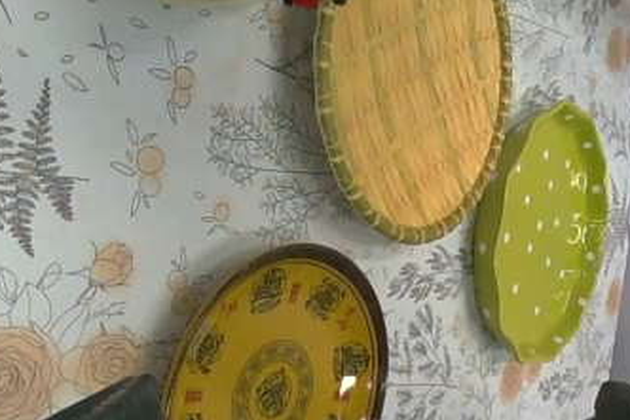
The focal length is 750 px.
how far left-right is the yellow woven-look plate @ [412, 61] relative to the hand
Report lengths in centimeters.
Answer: Right: 1.5 cm.
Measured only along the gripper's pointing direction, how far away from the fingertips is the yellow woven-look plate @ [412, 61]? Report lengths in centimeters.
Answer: 27.9 cm.
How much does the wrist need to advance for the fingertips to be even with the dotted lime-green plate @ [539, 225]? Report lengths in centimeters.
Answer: 32.8 cm.
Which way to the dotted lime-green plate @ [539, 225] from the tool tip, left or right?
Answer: Right.
